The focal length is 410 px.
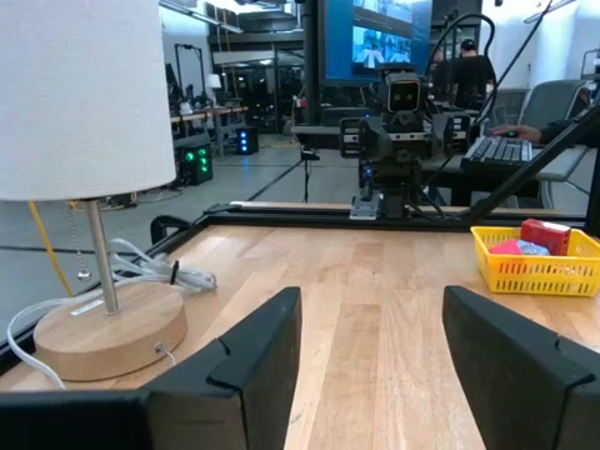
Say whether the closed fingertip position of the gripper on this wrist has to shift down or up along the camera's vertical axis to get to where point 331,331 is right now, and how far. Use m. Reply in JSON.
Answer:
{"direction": "down", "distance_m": 0.096}

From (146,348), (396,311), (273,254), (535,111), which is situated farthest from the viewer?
(535,111)

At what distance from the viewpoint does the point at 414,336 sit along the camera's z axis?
1.366 feet

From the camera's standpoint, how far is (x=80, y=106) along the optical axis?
1.044 feet

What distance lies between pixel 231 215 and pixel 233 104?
4.59 m

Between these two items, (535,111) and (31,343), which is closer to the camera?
(31,343)

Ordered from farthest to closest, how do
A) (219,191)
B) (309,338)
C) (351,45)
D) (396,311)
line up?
(219,191)
(351,45)
(396,311)
(309,338)

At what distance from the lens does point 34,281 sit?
2548 millimetres

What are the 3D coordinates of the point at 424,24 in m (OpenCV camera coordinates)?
(0.444, -0.716, 1.411)

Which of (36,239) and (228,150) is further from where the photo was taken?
(228,150)

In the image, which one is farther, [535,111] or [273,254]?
[535,111]

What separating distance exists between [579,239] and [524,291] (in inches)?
5.23

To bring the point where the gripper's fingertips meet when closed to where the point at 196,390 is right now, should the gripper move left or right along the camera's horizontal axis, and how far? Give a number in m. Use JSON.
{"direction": "left", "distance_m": 0.034}

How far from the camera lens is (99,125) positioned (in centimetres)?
32.7

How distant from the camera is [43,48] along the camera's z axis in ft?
0.98

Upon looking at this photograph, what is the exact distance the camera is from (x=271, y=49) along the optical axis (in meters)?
4.89

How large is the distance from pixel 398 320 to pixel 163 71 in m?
0.35

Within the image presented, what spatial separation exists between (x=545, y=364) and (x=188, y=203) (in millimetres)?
3953

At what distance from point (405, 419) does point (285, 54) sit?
16.628 feet

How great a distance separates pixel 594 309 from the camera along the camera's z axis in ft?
1.46

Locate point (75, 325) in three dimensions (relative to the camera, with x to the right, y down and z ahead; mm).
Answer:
(-218, 99, 411)

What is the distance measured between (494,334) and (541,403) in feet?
0.05

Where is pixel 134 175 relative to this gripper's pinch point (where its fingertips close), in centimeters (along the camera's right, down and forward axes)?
(-15.7, -6.1, 24.2)

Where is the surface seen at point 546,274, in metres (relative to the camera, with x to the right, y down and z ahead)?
(0.301, 0.060, 0.467)

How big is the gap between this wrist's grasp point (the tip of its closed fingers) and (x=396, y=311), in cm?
38.2

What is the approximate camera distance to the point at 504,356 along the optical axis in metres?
0.07

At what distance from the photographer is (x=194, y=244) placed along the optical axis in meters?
0.72
